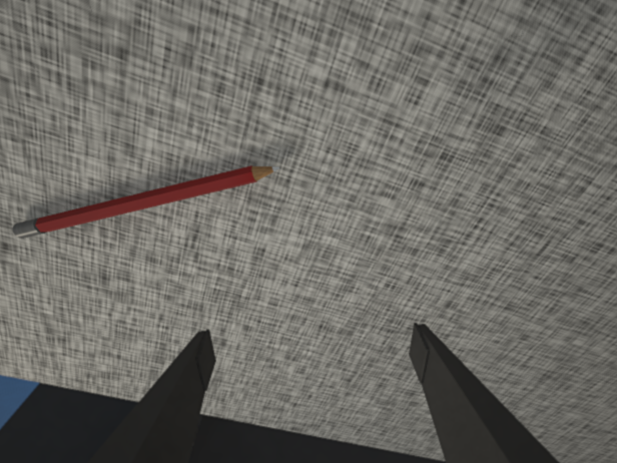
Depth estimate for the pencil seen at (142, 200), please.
15.1 centimetres

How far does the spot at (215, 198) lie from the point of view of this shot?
15.9 centimetres

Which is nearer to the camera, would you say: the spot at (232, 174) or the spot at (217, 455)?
the spot at (232, 174)

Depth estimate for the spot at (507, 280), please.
18.3 centimetres

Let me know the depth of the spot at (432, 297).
18.9 centimetres

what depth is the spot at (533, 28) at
12.3 centimetres

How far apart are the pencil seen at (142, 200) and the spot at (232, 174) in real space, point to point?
4.7 centimetres

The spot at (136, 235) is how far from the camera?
16.9 centimetres

